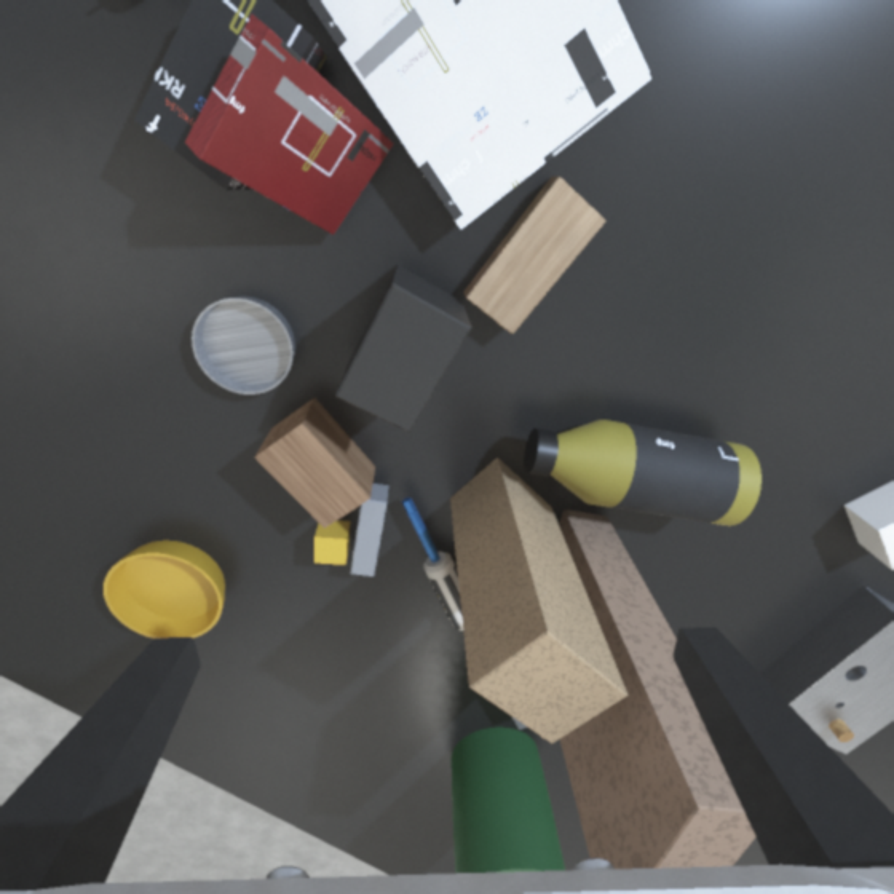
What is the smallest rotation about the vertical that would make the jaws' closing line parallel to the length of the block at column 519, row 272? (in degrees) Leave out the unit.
52
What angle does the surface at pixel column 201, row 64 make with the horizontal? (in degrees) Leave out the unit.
0
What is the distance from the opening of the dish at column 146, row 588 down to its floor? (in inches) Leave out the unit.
0.7
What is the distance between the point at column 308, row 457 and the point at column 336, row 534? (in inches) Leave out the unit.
3.2
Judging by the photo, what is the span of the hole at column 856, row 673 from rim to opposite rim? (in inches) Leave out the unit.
0.7
